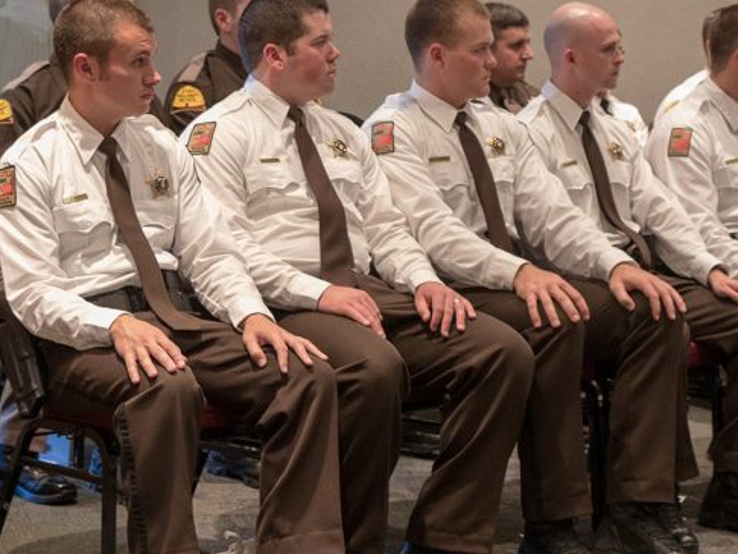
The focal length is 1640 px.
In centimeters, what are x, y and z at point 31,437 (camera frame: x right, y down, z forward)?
(-71, 34, 358)

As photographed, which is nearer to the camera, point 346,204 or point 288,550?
point 288,550

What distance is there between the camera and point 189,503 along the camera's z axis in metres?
3.30

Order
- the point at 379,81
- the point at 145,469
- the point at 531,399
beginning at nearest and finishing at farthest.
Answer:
the point at 145,469 < the point at 531,399 < the point at 379,81

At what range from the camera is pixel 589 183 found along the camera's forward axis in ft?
14.8

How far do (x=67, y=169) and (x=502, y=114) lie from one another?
4.24 feet

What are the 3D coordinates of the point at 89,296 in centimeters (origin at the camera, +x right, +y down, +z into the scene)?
(-60, 4, 359)

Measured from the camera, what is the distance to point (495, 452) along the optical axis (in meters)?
3.72

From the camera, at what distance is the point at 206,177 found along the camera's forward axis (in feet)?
12.8

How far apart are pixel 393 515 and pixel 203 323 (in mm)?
1121

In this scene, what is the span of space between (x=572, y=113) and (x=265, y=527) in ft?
5.48

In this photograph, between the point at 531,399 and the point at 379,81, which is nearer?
the point at 531,399

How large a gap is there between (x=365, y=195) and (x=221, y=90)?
128 centimetres

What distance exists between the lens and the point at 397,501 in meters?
4.56

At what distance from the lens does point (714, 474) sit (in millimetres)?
4440

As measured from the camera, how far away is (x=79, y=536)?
4.06 metres

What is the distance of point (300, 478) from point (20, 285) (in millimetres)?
708

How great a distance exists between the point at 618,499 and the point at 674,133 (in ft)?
3.90

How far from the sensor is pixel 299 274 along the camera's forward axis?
3.78 meters

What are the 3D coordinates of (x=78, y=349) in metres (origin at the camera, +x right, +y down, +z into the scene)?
(-0.60, 0.15, 3.46)

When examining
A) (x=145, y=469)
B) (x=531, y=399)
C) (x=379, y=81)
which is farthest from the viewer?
(x=379, y=81)

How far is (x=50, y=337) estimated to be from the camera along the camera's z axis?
3478 mm
